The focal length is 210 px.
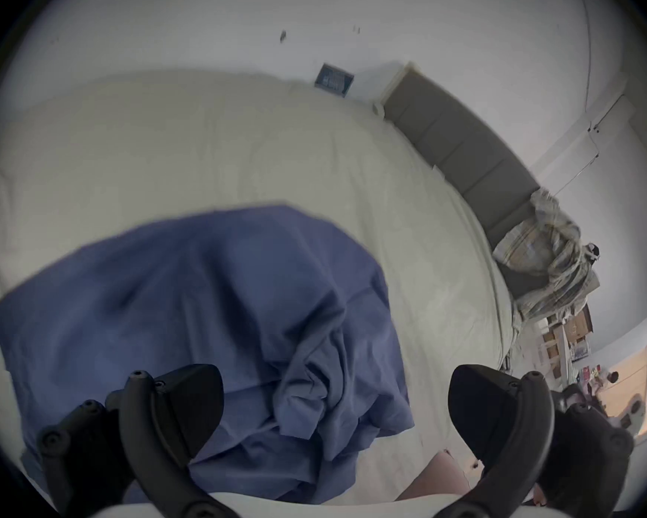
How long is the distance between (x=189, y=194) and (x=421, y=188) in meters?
0.548

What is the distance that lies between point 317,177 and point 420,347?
324 millimetres

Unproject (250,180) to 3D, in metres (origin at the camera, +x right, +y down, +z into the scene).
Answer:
(-0.104, -0.112, 0.279)

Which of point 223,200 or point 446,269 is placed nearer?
point 223,200

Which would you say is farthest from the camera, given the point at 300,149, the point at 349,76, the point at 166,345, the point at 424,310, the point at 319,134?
the point at 349,76

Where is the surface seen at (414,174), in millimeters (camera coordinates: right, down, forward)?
(271, -257, 567)

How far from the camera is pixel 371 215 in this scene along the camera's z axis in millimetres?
362

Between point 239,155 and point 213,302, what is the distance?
0.235 metres

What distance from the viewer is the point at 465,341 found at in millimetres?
342

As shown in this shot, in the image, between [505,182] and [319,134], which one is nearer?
[319,134]

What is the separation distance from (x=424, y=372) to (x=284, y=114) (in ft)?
1.932

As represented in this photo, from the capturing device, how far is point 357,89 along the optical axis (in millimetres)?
830

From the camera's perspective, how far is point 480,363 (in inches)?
13.34

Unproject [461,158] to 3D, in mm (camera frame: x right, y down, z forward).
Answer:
(512, -384, 629)

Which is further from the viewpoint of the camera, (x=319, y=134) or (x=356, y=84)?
(x=356, y=84)

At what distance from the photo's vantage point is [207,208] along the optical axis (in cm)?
22.9

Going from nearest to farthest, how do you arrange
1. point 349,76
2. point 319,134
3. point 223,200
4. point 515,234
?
point 223,200
point 319,134
point 515,234
point 349,76

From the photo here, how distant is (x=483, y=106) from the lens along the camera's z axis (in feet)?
2.960

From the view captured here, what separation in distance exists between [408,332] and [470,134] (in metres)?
0.769

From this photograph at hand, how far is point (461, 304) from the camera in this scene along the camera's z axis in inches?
15.10

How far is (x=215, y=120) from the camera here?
0.310 meters

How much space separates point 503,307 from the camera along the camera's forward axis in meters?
0.470

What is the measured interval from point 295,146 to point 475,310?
527 millimetres
